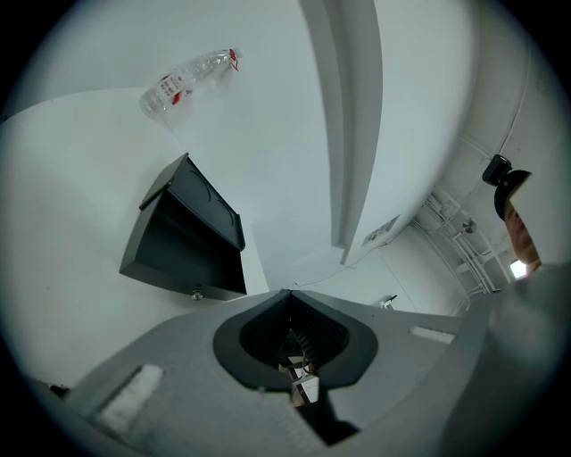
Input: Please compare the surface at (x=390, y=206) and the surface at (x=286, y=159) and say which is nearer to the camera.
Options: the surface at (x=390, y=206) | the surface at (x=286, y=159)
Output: the surface at (x=286, y=159)
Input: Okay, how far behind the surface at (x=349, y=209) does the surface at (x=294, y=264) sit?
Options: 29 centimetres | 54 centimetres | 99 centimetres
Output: 54 centimetres
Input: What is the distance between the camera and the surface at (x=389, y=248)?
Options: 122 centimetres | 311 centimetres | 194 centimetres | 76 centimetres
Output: 194 centimetres
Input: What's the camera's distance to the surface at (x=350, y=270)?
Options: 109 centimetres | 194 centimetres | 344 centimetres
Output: 194 centimetres
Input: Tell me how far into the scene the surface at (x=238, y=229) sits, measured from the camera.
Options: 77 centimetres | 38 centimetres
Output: 38 centimetres
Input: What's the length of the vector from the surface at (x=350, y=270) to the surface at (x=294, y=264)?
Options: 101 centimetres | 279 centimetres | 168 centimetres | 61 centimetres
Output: 101 centimetres
